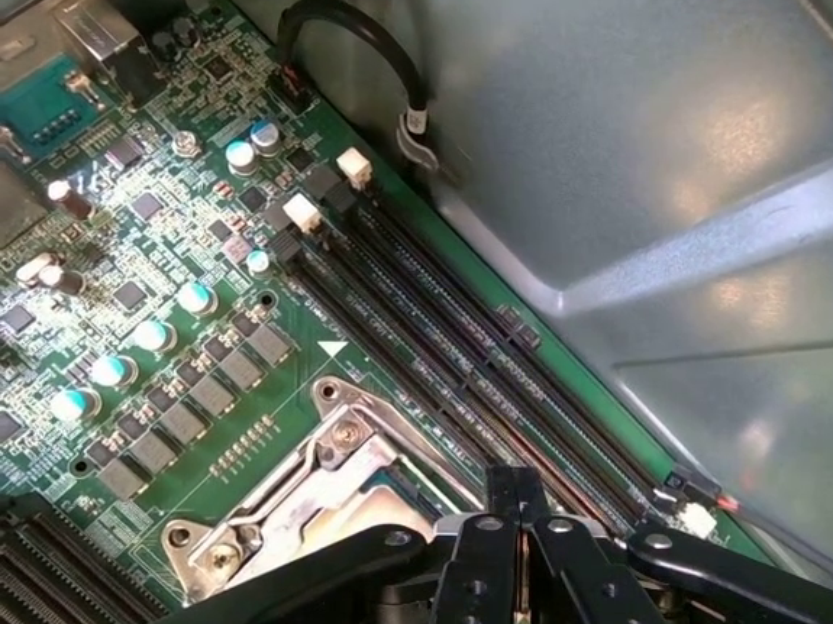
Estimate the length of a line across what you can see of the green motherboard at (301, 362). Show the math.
True span ≈ 13.3 cm
Opposite edges: (107, 552), (444, 224)
Span in pixels = √((444 - 107)² + (552 - 224)²) = 470 px
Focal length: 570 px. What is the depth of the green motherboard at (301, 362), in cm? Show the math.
Depth = focal length × true span / span in pixels = 570 × 13.3 / 470 = 16.1 cm
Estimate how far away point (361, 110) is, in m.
0.172
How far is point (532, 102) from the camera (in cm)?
11.6
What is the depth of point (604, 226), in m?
0.131
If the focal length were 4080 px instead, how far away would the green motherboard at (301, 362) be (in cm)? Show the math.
Depth = focal length × true span / span in pixels = 4080 × 13.3 / 470 = 115.5 cm
